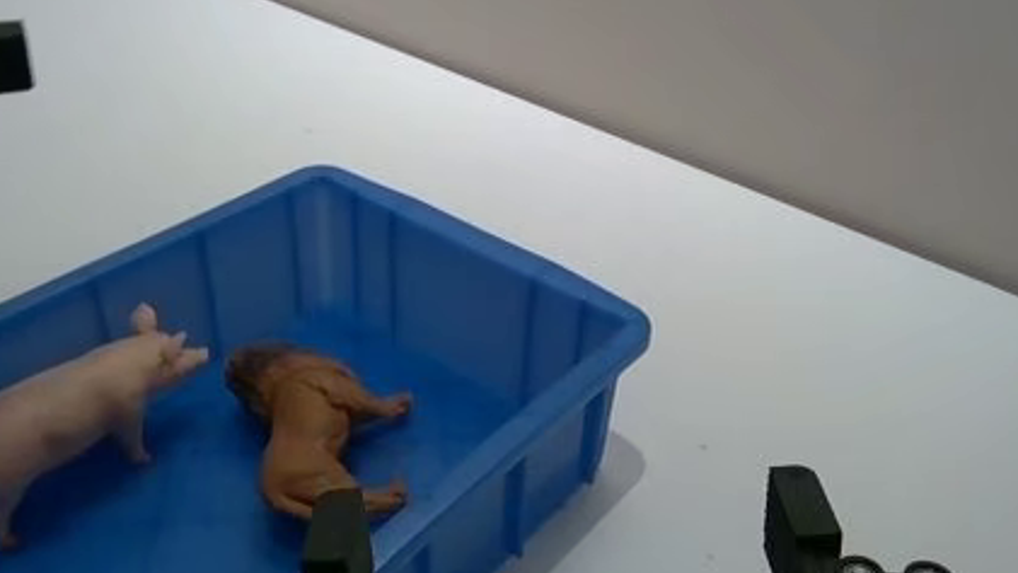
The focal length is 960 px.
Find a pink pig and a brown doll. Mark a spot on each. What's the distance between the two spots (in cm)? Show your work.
Pink pig: pixel (49, 407), depth ≈ 31.9 cm
Brown doll: pixel (313, 417), depth ≈ 35.1 cm
Gap in the image plane ≈ 8.2 cm
Depth gap = 35.1 − 31.9 = 3.2 cm
Straight-line distance = √(gap in the image plane² + depth gap²) = √(8.2² + 3.2²) = 8.8 cm
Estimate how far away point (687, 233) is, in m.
0.55
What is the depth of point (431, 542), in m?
0.28
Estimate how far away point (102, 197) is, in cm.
53.4
